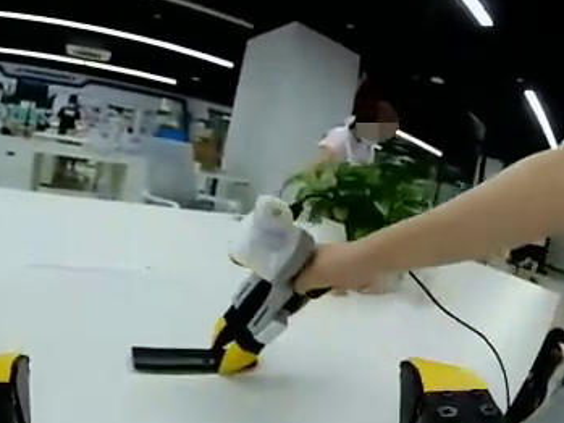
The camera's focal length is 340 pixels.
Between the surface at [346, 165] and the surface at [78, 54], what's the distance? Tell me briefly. About 459.3 cm.
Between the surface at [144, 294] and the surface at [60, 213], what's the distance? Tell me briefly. About 47.2 cm.
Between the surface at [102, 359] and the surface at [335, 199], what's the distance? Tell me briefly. About 65.1 cm.
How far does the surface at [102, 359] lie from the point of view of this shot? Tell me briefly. Depth: 32.3 cm.
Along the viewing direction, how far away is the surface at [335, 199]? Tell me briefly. Around 84.8 cm.
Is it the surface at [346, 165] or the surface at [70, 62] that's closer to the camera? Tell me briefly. Going with the surface at [346, 165].
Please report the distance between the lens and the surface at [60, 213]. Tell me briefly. It's 77.7 cm away.
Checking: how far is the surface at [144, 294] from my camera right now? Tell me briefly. About 51.1 cm from the camera.
